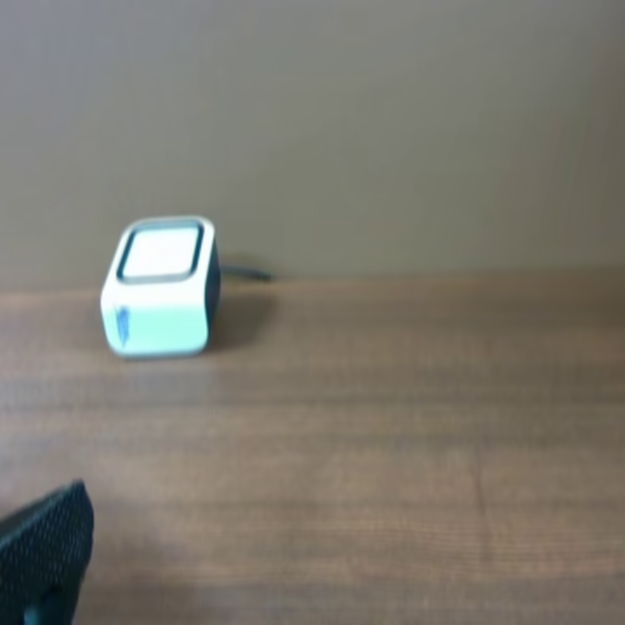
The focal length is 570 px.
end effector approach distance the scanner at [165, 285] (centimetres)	37.3
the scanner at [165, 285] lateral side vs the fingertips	left
